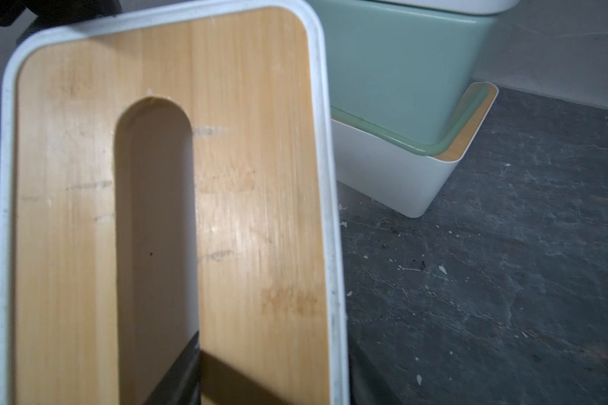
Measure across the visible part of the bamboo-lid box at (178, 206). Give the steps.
Physical size ≈ 11.8 cm
Edges: (0, 206), (337, 206)
Size in the image = 337 - 0 = 337 px
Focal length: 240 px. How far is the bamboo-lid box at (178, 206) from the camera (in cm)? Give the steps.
Distance from the camera = focal length · physical size / size in the image = 240 · 11.8 / 337 = 8.4 cm
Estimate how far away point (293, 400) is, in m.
0.071
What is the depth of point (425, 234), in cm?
27.8
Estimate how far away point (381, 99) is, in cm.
21.2
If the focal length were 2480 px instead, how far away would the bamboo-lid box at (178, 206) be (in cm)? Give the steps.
Distance from the camera = focal length · physical size / size in the image = 2480 · 11.8 / 337 = 86.8 cm
